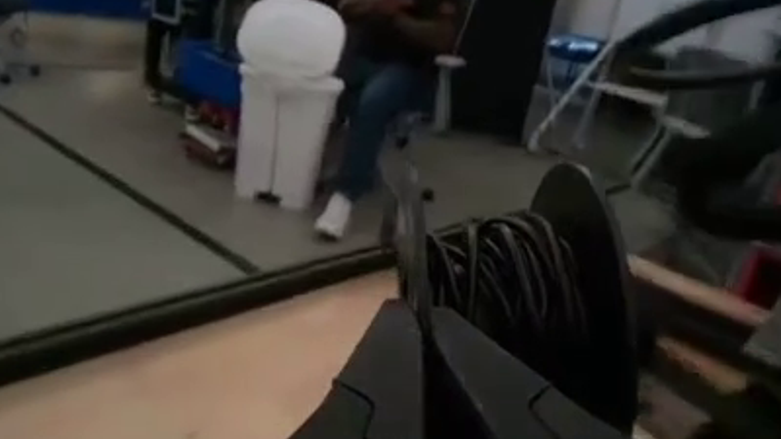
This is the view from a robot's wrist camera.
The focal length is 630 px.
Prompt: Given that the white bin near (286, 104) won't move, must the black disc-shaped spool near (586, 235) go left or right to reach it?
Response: Left

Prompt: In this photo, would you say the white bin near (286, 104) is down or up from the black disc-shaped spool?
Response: Up

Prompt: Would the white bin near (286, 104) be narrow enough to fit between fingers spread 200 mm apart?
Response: No

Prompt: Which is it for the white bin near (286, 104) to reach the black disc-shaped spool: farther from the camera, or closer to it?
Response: Closer

